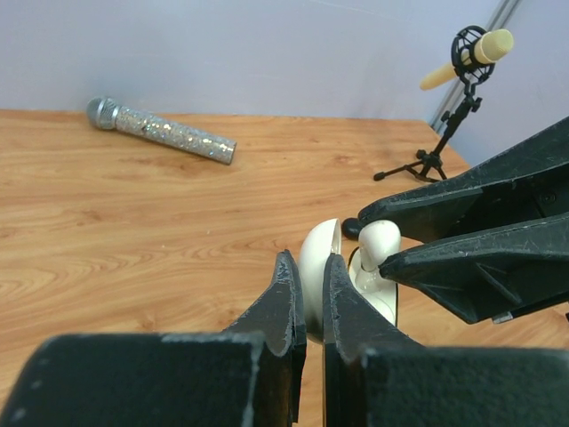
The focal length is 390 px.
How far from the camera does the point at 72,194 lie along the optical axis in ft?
1.742

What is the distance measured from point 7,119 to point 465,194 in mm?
672

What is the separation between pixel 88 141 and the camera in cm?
61.1

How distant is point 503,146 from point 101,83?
2.824 feet

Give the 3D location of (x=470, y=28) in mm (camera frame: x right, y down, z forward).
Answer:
(329, -326, 649)

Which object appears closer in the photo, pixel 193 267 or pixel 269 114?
pixel 193 267

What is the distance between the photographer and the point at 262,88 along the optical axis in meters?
0.761

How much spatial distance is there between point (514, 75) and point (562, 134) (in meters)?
0.860

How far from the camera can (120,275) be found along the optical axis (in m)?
0.463

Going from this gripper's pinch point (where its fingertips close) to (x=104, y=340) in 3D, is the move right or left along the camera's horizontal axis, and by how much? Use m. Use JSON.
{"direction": "left", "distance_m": 0.028}

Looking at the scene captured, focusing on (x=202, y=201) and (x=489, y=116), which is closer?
(x=202, y=201)

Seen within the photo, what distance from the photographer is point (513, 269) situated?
15.7 centimetres

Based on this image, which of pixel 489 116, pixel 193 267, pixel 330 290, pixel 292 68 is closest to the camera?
pixel 330 290

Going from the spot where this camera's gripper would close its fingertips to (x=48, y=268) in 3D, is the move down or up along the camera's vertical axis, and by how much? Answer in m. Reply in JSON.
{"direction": "down", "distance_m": 0.042}

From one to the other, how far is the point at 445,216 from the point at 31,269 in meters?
0.450

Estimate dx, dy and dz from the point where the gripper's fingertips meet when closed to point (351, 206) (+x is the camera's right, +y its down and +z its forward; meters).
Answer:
(0.107, -0.030, 0.521)

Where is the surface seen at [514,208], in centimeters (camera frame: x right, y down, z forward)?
(10.7, -0.2, 17.0)

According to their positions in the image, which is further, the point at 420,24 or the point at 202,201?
the point at 420,24

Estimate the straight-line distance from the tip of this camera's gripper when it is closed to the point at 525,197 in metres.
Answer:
0.101

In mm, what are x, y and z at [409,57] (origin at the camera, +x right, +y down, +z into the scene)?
(283, -353, 847)

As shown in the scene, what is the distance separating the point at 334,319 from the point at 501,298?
0.405 feet

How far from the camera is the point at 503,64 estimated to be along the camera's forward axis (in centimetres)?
86.4

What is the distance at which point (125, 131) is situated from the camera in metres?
0.630

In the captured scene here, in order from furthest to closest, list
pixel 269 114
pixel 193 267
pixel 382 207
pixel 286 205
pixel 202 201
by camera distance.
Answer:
pixel 269 114 → pixel 286 205 → pixel 202 201 → pixel 193 267 → pixel 382 207

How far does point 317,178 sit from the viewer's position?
70.2cm

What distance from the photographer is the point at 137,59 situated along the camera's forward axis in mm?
634

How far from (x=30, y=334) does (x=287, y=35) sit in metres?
0.595
